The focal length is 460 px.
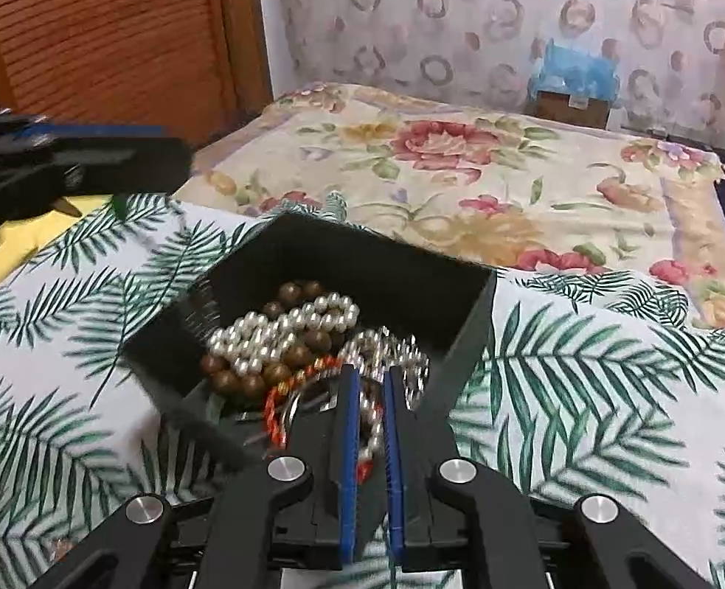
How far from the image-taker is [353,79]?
2.047m

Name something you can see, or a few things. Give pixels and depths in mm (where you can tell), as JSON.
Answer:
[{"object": "red-orange cord bracelet", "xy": [292, 391]}, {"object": "black open box", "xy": [373, 266], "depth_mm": 237}]

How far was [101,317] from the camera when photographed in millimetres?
286

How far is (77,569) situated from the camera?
5.0cm

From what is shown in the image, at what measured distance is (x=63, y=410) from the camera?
226mm

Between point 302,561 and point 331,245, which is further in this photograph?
point 331,245

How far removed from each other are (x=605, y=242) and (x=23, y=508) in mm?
877

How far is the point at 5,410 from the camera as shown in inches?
8.80

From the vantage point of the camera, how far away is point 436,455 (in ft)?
0.288

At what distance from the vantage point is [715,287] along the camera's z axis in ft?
2.063

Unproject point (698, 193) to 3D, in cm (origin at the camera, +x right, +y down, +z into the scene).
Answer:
(81.1, -23.2, 85.6)

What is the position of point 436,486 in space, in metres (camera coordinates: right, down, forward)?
(0.013, 0.035, 0.076)

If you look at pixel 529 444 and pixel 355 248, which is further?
pixel 355 248

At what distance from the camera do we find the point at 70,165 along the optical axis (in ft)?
0.307

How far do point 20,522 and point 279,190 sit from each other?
0.844 meters

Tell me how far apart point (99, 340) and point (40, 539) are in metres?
0.143

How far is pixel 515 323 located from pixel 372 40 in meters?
2.019

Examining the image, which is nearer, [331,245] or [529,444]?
[529,444]
